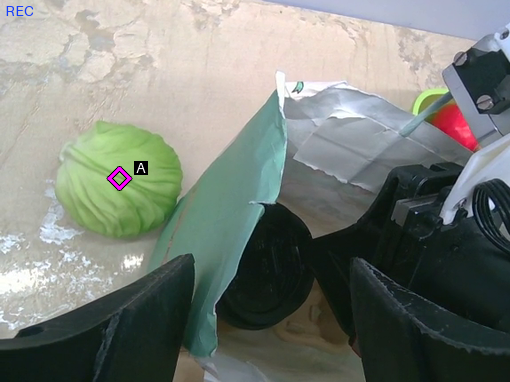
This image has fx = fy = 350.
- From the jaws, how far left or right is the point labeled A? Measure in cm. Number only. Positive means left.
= 12.3
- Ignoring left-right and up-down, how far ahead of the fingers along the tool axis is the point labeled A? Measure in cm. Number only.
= 11.6
